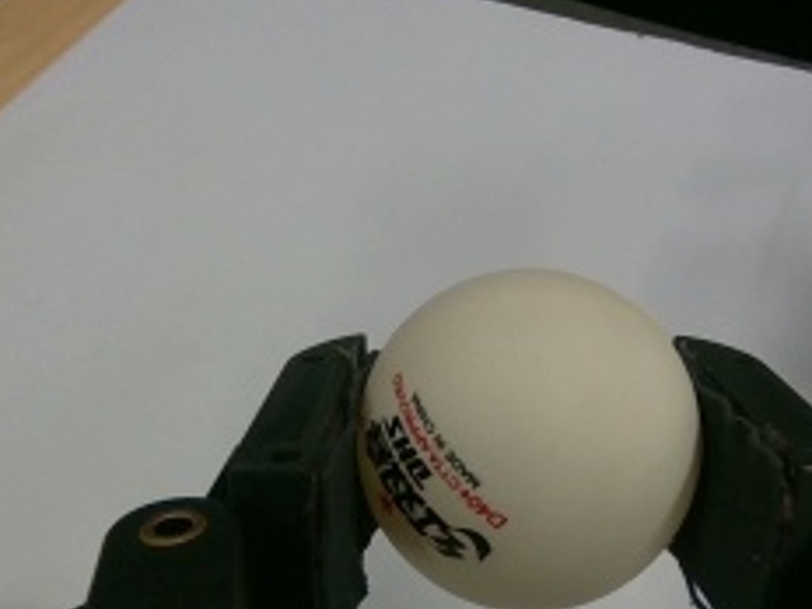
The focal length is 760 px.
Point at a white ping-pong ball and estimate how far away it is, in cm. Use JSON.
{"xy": [526, 404], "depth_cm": 7.6}
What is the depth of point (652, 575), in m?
0.218
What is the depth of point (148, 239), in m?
0.291
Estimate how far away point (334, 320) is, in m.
0.269
